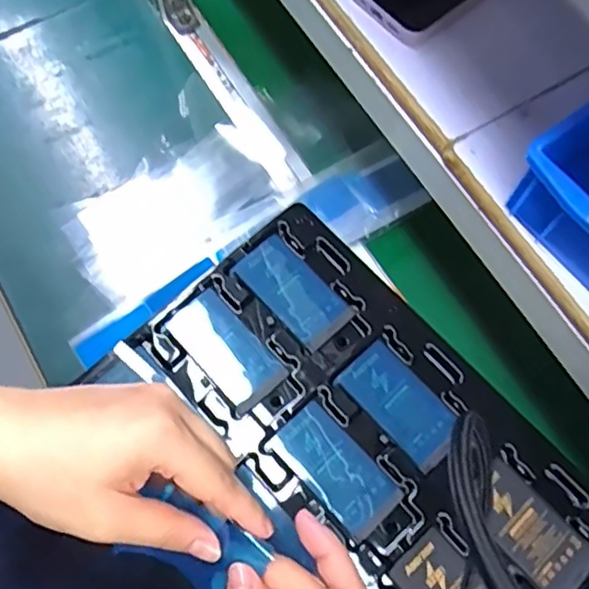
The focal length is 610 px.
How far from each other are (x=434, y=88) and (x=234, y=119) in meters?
0.308

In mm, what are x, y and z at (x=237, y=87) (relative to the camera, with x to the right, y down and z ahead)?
(-63, -230, 682)

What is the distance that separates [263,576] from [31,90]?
0.585m

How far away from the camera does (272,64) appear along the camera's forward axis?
663 millimetres

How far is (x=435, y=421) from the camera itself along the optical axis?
0.401 meters

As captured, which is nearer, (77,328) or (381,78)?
(381,78)

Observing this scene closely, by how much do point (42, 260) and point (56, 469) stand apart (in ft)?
1.301

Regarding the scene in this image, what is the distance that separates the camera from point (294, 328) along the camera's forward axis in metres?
0.420

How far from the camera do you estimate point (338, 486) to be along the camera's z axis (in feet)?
1.271

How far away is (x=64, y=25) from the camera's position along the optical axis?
69.7cm

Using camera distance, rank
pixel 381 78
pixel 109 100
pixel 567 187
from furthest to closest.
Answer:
pixel 109 100
pixel 381 78
pixel 567 187

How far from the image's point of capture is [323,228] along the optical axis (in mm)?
443

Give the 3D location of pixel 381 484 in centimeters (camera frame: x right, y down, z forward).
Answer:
(5.5, 12.1, 38.9)

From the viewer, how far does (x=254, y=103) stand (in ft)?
2.215

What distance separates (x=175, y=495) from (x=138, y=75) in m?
0.520

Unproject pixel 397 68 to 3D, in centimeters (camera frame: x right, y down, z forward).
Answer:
(6.9, -15.1, 40.9)

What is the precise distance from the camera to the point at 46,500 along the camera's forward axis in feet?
0.841

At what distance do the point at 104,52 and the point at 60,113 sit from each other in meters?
0.089

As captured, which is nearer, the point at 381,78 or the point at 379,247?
the point at 381,78

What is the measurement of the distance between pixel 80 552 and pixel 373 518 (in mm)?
173

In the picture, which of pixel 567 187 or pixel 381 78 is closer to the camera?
pixel 567 187

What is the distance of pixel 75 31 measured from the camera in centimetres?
69.2

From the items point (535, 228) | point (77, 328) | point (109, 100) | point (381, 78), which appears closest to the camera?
point (535, 228)
